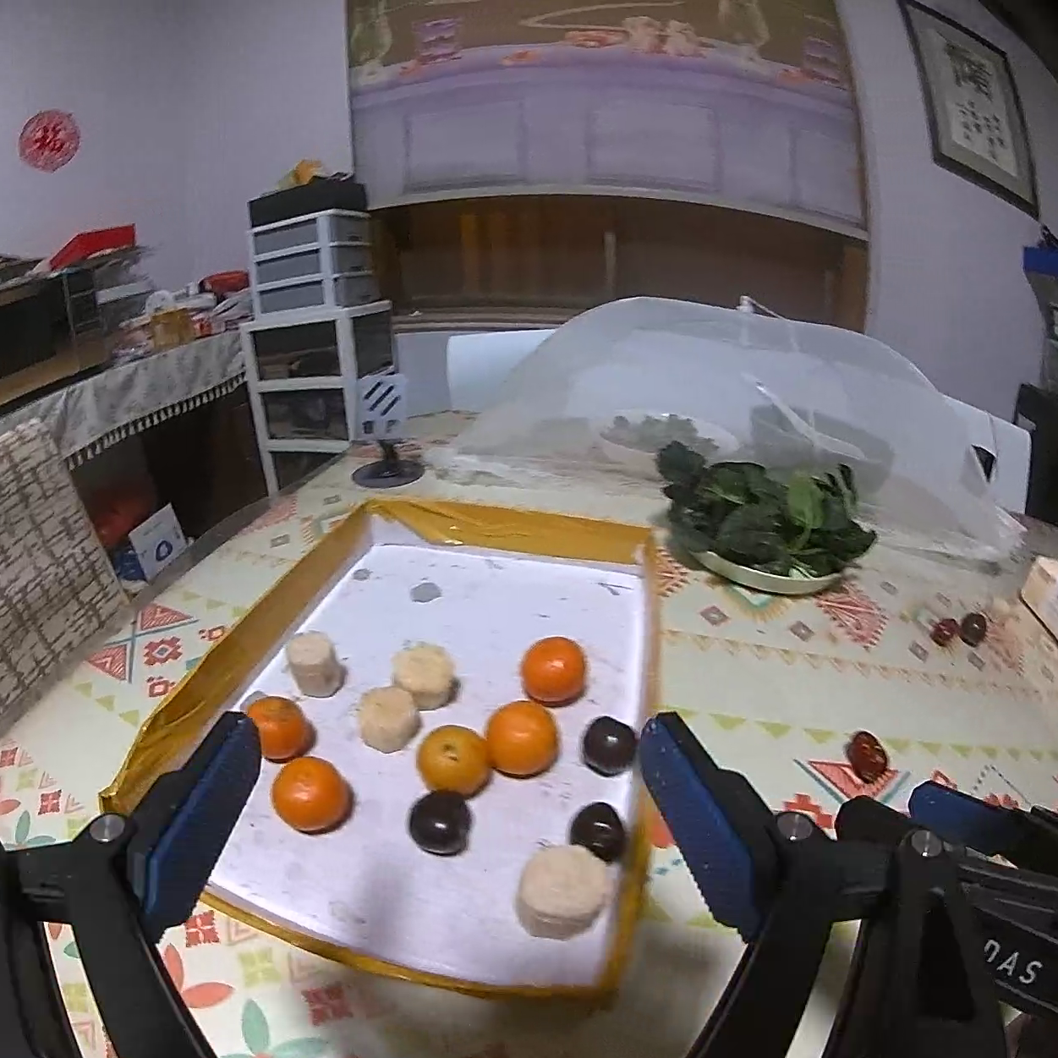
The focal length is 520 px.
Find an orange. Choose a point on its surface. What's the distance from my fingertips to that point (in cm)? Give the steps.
Where the fingertips would meet: at (451, 709), depth: about 13.1 cm
Orange: at (454, 753), depth: about 21.9 cm
Ahead = object depth - fingertip depth = 21.9 - 13.1 = 8.8 cm
Right of the fingertips: about 0.1 cm
Down from the fingertips: about 4.4 cm
Total distance = sqrt(ahead^2 + right^2 + down^2) = sqrt(8.8^2 + 0.1^2 + 4.4^2) = 9.8 cm
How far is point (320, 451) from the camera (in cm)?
154.6
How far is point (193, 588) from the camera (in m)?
0.402
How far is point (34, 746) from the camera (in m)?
0.248
